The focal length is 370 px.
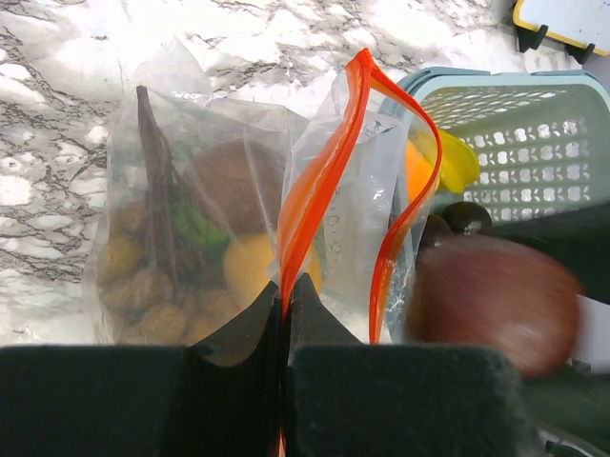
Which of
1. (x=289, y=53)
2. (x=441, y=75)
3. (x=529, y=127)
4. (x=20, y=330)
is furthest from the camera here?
(x=529, y=127)

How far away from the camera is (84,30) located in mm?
272

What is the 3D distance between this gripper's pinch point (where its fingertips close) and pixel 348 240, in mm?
60

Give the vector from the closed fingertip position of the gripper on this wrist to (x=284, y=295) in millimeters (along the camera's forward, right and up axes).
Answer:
(-35, 0, 0)

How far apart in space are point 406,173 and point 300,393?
0.19 m

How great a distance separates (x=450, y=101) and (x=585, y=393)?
24.3cm

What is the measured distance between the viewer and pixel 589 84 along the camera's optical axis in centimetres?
31.7

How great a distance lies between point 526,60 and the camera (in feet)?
1.84

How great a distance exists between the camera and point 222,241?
0.28 meters

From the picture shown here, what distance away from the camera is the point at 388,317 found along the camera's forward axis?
208 mm

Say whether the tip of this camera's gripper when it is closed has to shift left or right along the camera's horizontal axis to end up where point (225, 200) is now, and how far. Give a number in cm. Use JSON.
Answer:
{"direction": "left", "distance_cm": 5.7}

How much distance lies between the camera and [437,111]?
0.33 meters

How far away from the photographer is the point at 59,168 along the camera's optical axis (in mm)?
270

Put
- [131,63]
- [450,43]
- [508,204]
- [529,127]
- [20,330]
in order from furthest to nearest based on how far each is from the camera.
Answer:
[450,43], [508,204], [529,127], [131,63], [20,330]

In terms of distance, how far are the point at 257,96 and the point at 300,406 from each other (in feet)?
1.14

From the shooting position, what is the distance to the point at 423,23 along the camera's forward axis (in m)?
0.45

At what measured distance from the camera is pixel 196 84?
1.035 ft

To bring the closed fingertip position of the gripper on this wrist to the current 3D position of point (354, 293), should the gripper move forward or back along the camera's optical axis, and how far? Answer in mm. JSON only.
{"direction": "forward", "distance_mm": 53}

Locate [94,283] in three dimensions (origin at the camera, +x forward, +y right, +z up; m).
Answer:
(0.284, -0.164, -0.038)

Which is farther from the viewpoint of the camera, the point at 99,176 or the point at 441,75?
the point at 99,176

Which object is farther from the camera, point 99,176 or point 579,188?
point 579,188

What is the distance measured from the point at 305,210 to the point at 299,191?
0.01 meters

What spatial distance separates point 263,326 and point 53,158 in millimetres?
260

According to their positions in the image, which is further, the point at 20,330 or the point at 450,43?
the point at 450,43

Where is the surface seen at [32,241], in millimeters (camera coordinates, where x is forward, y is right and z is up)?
(264, -197, -6)

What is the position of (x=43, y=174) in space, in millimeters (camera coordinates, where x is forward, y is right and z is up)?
(265, -190, 42)

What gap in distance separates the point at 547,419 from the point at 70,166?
312 mm
